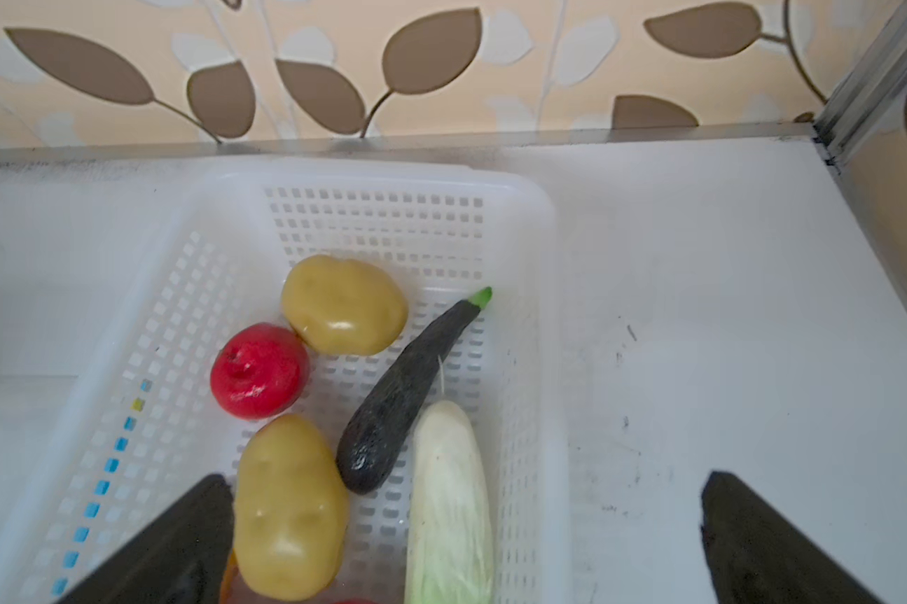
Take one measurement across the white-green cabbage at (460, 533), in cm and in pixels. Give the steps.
Physical size ≈ 4.6 cm
Opposite edges: (409, 531), (491, 535)
Size in pixels = √((491 - 409)² + (535 - 531)²) = 82 px
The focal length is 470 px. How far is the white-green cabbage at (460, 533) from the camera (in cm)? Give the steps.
Distance from the camera = focal length · physical size / size in pixels = 470 · 4.6 / 82 = 26.4 cm
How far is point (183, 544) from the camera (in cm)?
7.9
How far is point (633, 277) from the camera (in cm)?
40.1
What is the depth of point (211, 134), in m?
0.523
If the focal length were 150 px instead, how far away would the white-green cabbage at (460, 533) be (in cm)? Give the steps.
Distance from the camera = focal length · physical size / size in pixels = 150 · 4.6 / 82 = 8.4 cm
